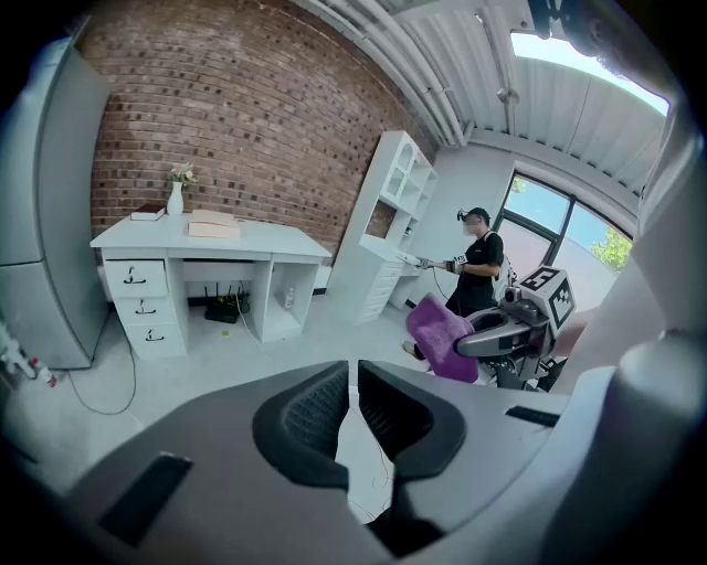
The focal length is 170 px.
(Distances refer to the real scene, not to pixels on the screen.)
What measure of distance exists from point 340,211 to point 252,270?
3.512ft

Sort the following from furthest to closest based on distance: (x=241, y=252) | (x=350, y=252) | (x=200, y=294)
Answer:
(x=350, y=252) > (x=200, y=294) > (x=241, y=252)

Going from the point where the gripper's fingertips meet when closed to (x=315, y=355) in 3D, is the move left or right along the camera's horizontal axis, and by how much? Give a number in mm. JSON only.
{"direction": "left", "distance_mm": 328}

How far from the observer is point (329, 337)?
151.1cm

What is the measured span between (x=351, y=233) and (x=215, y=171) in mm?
1330

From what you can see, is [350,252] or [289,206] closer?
[289,206]

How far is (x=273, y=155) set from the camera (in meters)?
1.025

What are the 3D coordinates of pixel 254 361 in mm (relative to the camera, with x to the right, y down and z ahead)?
(-702, 574, 1003)

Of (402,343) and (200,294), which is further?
(402,343)

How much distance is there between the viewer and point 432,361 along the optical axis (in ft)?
0.694

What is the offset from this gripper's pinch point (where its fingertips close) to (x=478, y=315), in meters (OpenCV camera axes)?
(0.192, 0.004, 0.122)

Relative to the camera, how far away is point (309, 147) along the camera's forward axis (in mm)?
1166

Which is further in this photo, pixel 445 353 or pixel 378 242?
pixel 378 242

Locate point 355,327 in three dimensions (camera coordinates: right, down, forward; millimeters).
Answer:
(1, 517, 1775)

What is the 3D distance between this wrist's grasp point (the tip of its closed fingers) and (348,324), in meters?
1.710

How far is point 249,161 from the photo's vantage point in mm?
941

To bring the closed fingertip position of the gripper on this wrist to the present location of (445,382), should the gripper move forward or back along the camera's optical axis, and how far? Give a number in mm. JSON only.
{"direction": "back", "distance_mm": 42}

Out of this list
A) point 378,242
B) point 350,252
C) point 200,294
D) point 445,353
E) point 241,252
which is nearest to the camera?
point 445,353

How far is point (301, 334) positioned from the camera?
139.1 centimetres

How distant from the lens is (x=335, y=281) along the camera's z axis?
1960mm

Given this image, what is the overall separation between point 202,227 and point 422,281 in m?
2.496

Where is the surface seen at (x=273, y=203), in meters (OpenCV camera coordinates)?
(-0.670, -0.627, 1.228)

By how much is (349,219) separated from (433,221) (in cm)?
135.7

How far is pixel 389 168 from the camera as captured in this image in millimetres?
1417

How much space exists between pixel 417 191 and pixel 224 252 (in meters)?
2.117

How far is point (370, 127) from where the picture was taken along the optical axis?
54.49 inches

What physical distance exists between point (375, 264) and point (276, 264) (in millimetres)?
904
